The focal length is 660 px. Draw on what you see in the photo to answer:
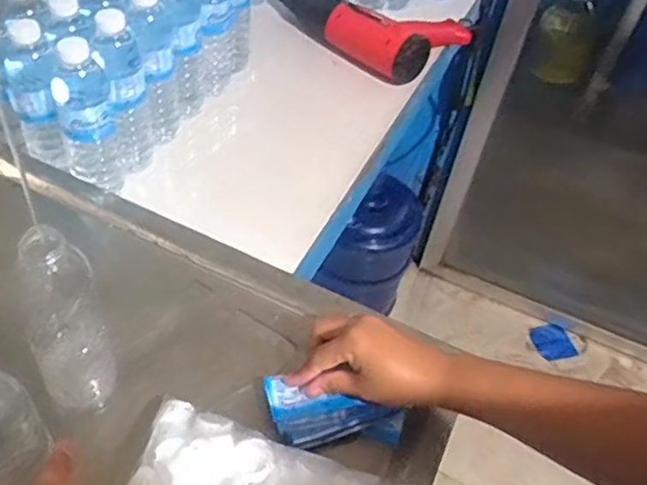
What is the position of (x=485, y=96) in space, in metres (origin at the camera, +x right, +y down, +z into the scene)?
(0.335, -0.307, 1.415)

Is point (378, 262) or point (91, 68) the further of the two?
point (378, 262)

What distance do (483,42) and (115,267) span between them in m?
0.903

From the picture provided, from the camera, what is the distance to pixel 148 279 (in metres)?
0.657

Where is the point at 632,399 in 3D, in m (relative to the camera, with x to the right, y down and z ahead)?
(0.213, 0.109, 0.490)

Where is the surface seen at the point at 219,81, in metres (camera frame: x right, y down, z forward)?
(-0.148, -0.228, 0.921)

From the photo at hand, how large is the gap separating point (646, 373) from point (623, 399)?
1.377 m

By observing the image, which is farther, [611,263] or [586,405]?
[611,263]

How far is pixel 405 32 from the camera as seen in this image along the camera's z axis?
97.8 cm

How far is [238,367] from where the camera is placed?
2.037 feet

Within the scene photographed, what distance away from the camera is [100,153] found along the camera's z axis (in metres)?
0.721

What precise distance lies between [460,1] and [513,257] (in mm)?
759

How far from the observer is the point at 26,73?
2.206 ft

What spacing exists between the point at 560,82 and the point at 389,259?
1116 mm

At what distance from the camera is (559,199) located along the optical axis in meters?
2.101

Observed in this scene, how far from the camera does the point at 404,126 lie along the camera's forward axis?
1.548 m

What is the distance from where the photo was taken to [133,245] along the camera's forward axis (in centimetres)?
68.9

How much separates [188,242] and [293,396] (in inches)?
8.32

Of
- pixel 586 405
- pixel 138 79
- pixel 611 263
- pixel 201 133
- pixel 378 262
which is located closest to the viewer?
pixel 586 405

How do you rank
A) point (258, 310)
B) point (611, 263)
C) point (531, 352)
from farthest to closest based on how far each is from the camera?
point (611, 263) > point (531, 352) > point (258, 310)

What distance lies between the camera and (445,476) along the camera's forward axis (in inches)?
56.27

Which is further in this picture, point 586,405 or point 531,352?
point 531,352

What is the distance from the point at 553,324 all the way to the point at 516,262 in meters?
0.176
